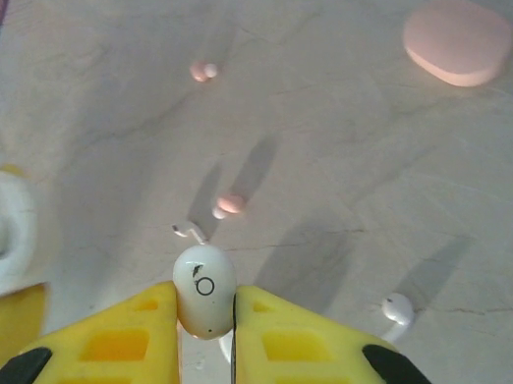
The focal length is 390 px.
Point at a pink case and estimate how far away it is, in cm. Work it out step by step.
Position in the image: (460, 40)
Opposite edges: (408, 18), (504, 62)
Span in the image = sqrt((504 - 408)**2 + (62 - 18)**2) = 106 px
Physical span ~ 5.9 cm
Distance = focal length * physical span / span in the image = 390 * 5.9 / 106 = 21.7 cm
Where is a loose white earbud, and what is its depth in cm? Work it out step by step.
Position in the image: (396, 309)
Opposite edges: (397, 292), (398, 337)
Span in the image = sqrt((398 - 397)**2 + (337 - 292)**2) = 45 px
Physical span ~ 2.5 cm
Distance = focal length * physical span / span in the image = 390 * 2.5 / 45 = 21.7 cm
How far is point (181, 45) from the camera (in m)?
0.39
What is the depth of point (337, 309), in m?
0.25
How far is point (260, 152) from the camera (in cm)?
30.9
